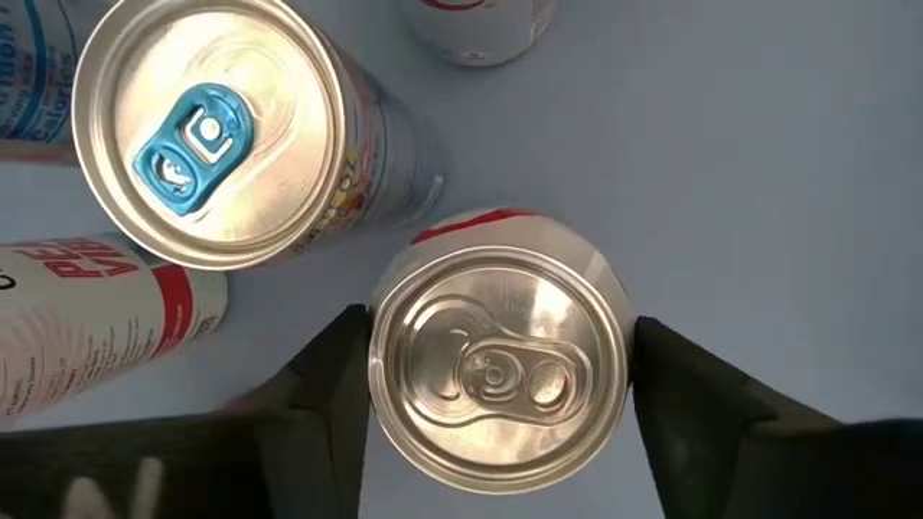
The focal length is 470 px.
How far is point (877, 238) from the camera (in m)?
0.201
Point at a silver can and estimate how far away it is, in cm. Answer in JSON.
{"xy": [479, 33], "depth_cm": 17.1}
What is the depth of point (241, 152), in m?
0.081
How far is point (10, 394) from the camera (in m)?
0.129
